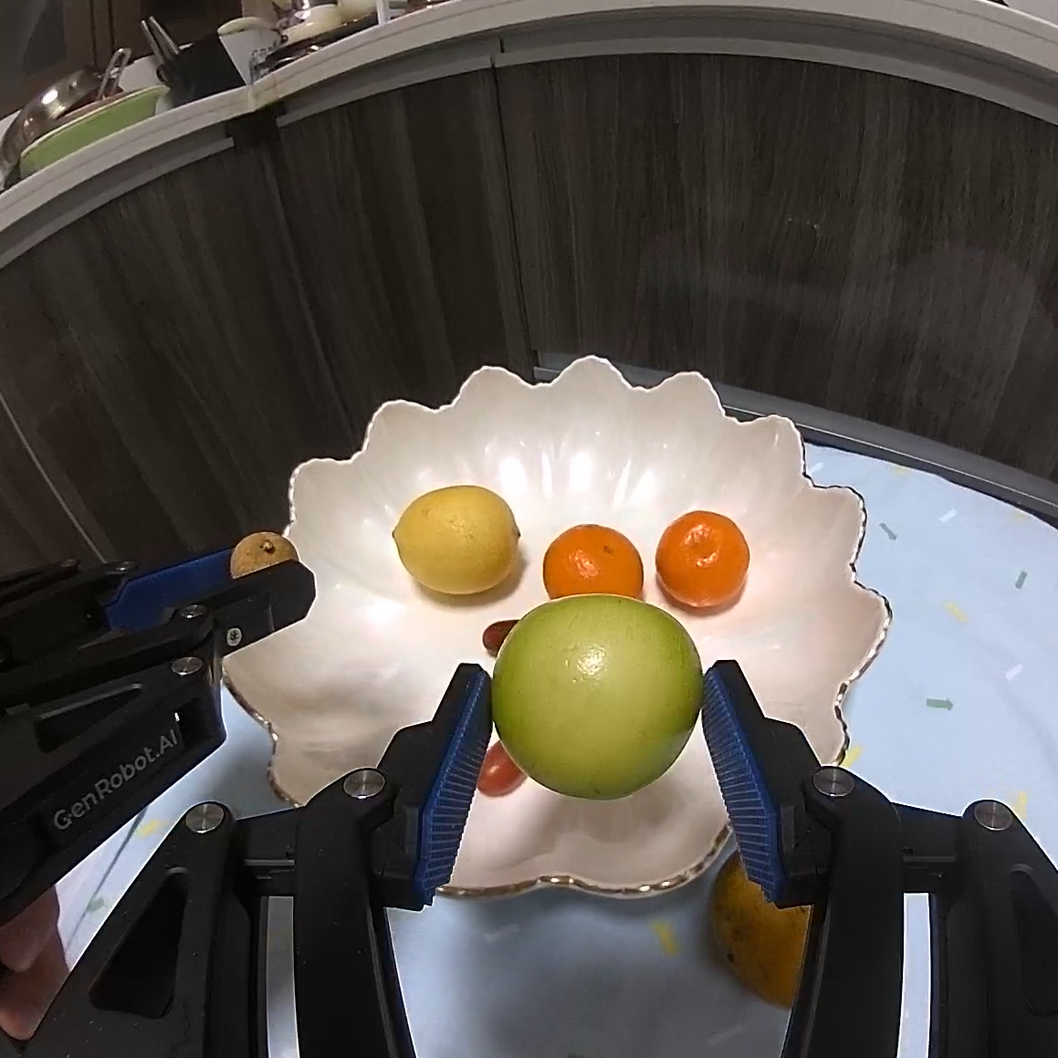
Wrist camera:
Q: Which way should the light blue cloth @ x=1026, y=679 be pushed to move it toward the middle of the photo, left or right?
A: Left
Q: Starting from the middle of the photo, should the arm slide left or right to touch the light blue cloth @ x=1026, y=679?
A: Right
